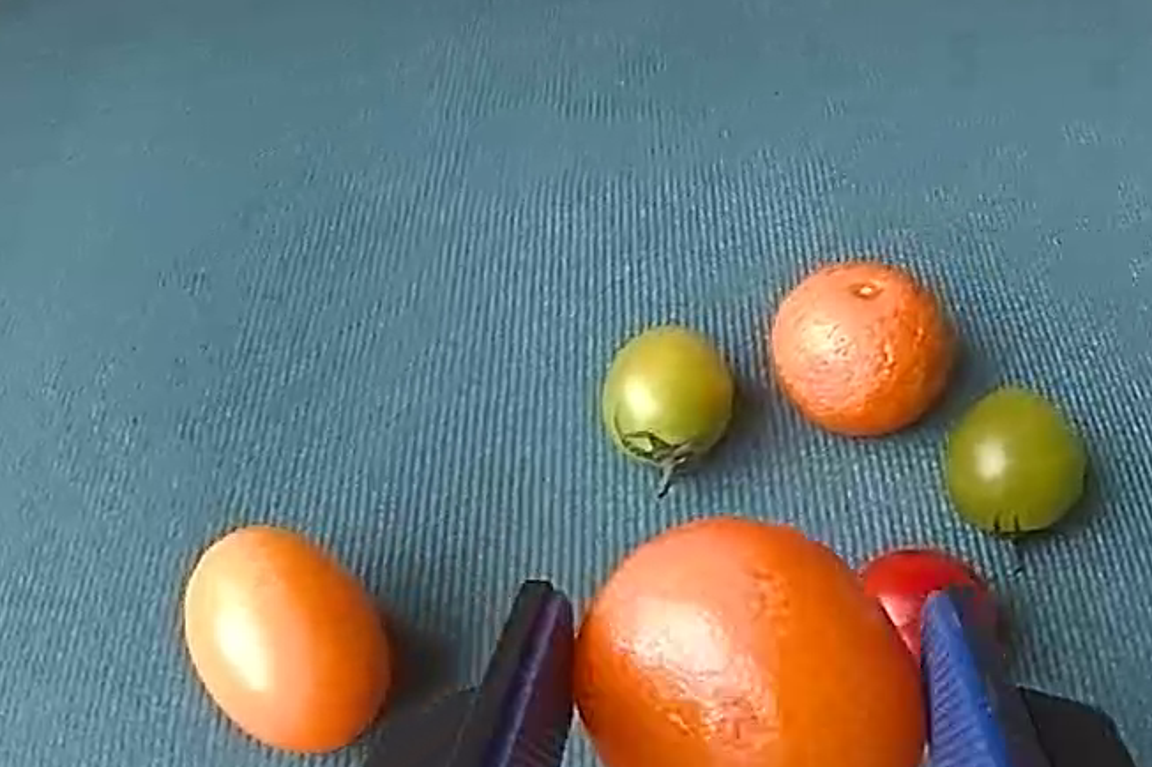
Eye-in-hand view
Q1. A gripper sweeps horizontally across the image from the left edge to the right edge. Which does it pass first, the green tomato at pixel column 1011, row 455 or the smooth oval orange fruit at pixel column 285, row 638?
A1. the smooth oval orange fruit

Q2. If this photo were rotated 90 degrees clockwise, would the green tomato at pixel column 1011, row 455 be below or above the smooth oval orange fruit at pixel column 285, row 638?
A2. below

Q3. Ranked by vertical place in the image, with rank 1 nearest the top edge, which of the green tomato at pixel column 1011, row 455 or the smooth oval orange fruit at pixel column 285, row 638 has the lower-numbered rank?
A3. the green tomato

